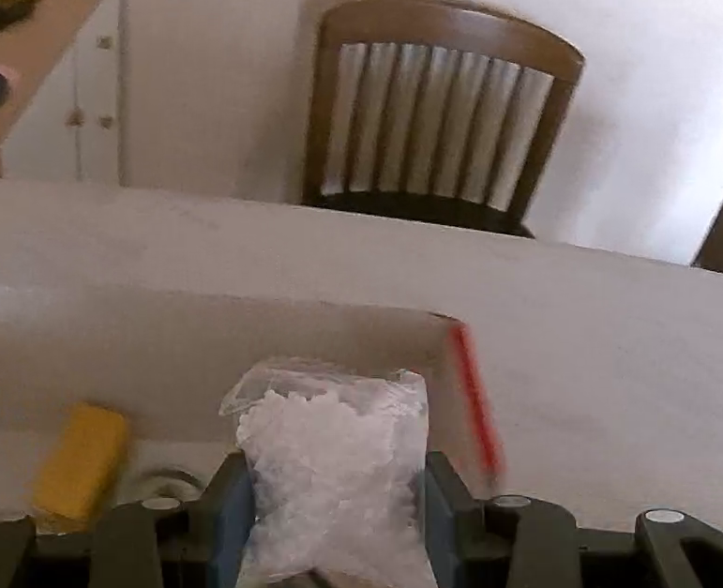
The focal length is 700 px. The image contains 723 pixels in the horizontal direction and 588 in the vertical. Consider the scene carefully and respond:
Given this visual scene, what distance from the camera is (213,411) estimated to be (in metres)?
0.377

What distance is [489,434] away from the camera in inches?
11.84

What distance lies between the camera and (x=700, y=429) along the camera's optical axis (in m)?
0.477

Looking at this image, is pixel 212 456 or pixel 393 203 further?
pixel 393 203

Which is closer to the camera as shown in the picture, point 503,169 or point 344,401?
point 344,401

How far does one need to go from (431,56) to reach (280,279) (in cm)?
73.3

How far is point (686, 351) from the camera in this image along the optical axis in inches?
21.45

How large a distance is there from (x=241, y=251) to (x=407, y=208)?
71.6cm

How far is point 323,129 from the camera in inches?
44.17

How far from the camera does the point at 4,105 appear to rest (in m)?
0.598

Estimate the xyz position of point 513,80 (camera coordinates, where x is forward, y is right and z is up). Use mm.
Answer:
(1144, 261, 365)

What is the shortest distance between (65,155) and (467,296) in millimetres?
554

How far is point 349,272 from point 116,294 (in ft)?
0.784

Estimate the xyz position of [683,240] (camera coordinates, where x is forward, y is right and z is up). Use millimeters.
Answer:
(1501, 743, 124)

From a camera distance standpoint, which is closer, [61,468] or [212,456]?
[61,468]

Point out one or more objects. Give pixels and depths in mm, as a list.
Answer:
- yellow block (81,461): 330 mm
- open white cardboard box (193,325): 340 mm
- low cabinet (62,72): 745 mm
- wooden chair (442,110): 1172 mm

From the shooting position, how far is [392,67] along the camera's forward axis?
1112mm

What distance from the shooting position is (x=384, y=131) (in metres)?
1.177
